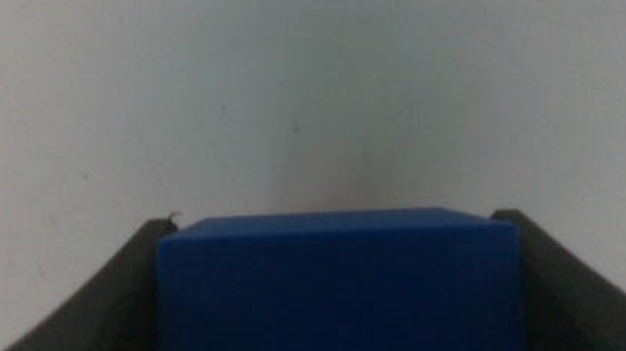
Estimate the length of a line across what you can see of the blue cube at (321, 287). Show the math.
Physical size ~ 5.3 cm
Edge pixels: (158, 287), (519, 287)
Size in the image = 519 - 158 = 361 px
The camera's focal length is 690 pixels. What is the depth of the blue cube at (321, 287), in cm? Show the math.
Depth = focal length * physical size / size in the image = 690 * 5.3 / 361 = 10.1 cm
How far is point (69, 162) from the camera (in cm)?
26.8
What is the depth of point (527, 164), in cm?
28.5
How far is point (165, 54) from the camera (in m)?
0.280
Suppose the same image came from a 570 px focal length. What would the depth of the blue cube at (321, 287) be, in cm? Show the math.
Depth = focal length * physical size / size in the image = 570 * 5.3 / 361 = 8.4 cm
